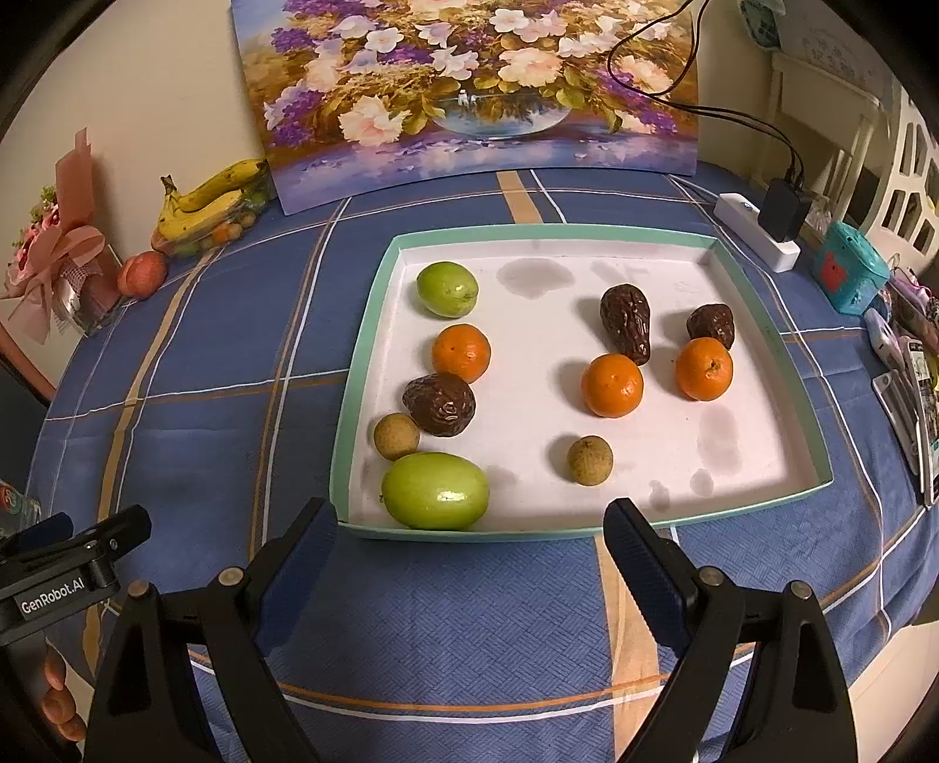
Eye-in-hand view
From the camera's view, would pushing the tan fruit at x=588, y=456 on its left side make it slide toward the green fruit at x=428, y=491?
No
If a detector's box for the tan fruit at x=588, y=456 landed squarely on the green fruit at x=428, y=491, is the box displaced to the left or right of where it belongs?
Left
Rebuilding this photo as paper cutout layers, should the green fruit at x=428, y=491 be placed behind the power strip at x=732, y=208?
No
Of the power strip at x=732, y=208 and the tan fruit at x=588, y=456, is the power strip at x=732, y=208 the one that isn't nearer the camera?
Yes
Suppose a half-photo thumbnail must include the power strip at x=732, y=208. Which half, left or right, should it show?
Right
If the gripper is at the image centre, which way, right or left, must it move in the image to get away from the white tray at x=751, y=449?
Left
